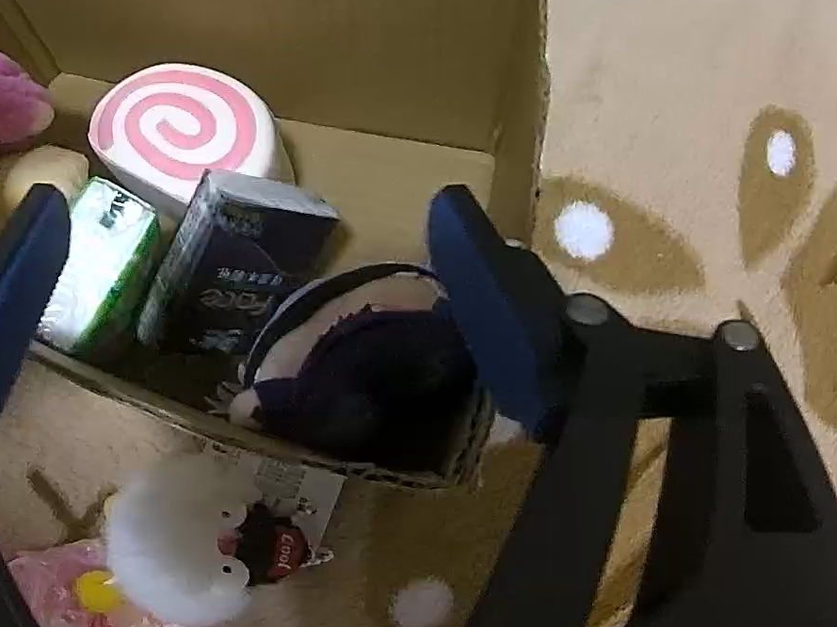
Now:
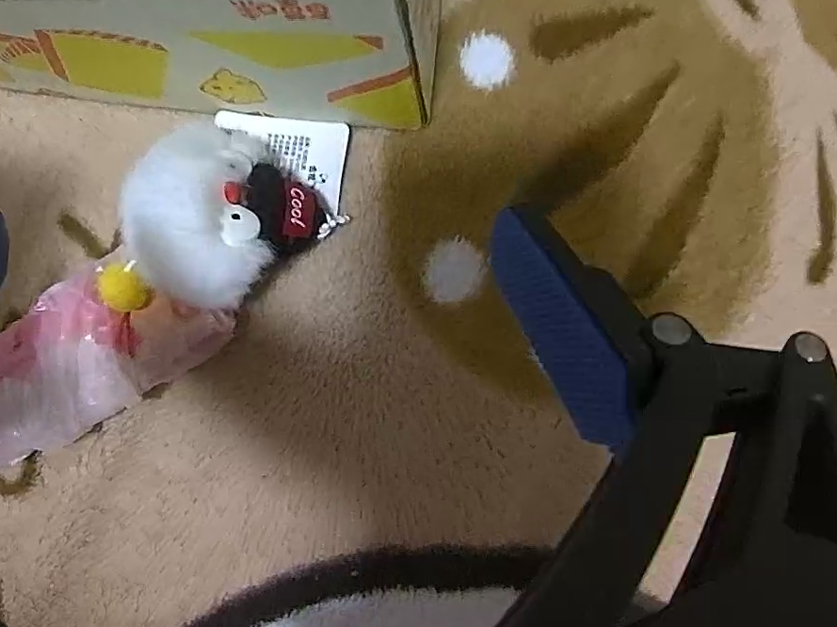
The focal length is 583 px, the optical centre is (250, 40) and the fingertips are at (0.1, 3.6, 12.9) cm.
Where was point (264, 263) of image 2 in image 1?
[245, 603]
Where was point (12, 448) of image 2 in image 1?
out of view
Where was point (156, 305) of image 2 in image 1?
[133, 611]
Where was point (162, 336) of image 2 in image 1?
out of view
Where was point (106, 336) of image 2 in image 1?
[79, 620]
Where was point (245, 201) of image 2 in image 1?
[236, 551]
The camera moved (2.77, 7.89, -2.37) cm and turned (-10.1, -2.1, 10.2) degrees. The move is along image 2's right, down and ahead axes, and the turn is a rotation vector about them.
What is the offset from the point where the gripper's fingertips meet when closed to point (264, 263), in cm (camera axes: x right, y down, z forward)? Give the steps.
Same point in image 1: (245, 603)
Lens distortion: too large to triangulate
Estimated depth ≈ 16.3 cm
Right of the camera ≈ 0.4 cm
Down from the camera ≈ 6.6 cm
Offset = (right, down, depth) - fingertips = (0.4, 6.6, 16.3) - (0.1, 3.6, 12.9) = (0.3, 3.0, 3.4) cm
Between the fingers? no
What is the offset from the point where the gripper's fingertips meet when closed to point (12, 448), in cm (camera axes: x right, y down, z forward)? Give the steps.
Same point in image 1: out of view, so can't triangulate
Estimated depth ≈ 15.9 cm
Right of the camera ≈ -8.6 cm
Down from the camera ≈ 14.8 cm
Offset = (right, down, depth) - fingertips = (-8.6, 14.8, 15.9) - (0.1, 3.6, 12.9) = (-8.7, 11.2, 3.0) cm
Between the fingers? no
